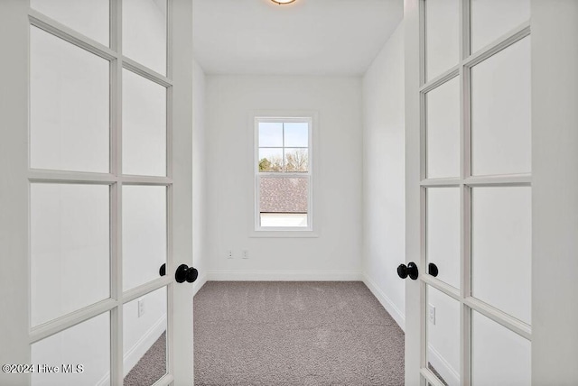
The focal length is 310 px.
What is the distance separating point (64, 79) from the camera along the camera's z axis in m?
0.76

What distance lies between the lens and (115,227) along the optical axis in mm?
844

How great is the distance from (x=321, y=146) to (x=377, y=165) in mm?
889

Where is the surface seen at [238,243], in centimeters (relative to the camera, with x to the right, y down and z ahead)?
(-66, 66, 406)

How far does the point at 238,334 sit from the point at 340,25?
9.36 feet

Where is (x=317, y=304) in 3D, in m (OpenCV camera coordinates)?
(0.30, 1.17, 3.21)

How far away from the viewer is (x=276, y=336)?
2.48 m

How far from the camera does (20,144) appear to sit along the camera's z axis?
1.99ft

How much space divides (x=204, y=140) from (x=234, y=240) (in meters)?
1.36

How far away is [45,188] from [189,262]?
0.53 m

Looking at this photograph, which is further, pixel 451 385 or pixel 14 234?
pixel 451 385

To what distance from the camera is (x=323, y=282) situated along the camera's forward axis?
3986 mm

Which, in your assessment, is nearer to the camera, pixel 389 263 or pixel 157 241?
pixel 157 241

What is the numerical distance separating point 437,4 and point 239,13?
6.85ft

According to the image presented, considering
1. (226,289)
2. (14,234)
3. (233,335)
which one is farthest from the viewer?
(226,289)

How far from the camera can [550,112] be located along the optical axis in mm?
568

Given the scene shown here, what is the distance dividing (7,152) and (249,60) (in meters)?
3.33

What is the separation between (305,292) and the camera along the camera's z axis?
357cm

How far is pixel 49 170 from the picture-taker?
686 mm

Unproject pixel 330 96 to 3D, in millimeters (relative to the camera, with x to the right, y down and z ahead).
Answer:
(544, -1285, 4059)

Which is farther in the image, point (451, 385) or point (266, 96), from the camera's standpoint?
point (266, 96)

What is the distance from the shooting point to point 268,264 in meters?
4.08

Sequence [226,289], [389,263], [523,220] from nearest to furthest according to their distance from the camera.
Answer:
[523,220]
[389,263]
[226,289]
